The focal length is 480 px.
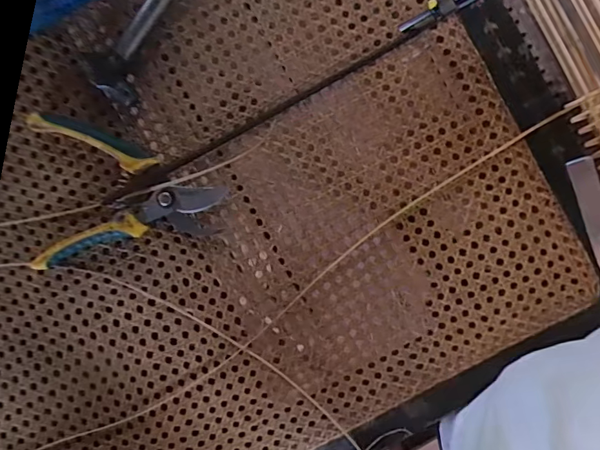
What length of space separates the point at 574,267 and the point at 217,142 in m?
0.346

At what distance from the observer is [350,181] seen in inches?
17.31

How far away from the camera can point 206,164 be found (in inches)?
17.51

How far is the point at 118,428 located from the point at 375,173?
0.339 m

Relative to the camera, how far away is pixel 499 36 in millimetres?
431

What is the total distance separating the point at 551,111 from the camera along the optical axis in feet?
1.416

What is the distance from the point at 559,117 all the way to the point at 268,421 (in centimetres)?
38.8

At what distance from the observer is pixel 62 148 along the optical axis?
1.461 ft

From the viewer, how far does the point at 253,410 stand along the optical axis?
0.453 m

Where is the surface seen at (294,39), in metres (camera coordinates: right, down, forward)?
(-0.005, -0.168, 0.434)

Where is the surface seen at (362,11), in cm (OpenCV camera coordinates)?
(5.7, -19.3, 43.3)

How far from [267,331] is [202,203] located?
0.133 m

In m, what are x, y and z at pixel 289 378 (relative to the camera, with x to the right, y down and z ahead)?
(-0.010, 0.143, 0.448)

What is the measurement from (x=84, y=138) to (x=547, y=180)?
1.383ft

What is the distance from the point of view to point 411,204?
440 millimetres

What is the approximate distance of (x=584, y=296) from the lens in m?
0.439

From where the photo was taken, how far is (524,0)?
42.3cm

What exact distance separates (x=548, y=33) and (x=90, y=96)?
41.8 cm
